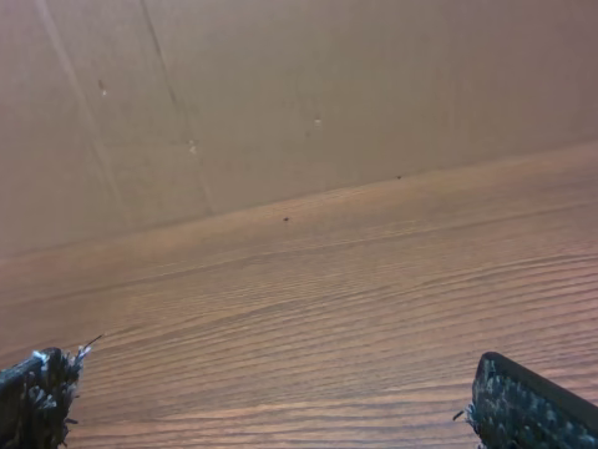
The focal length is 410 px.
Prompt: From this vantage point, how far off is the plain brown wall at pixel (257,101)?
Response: 573 millimetres.

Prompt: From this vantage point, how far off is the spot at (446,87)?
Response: 562 millimetres.

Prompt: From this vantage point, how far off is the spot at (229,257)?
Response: 516 millimetres.

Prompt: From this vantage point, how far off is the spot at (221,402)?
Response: 316 millimetres.

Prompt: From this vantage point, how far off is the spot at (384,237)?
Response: 476 millimetres.

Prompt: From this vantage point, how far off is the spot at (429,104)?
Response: 572 millimetres.

